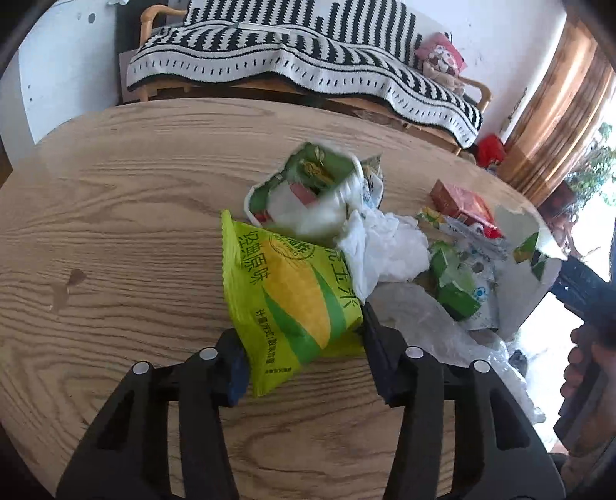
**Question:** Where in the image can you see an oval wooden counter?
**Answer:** column 116, row 200

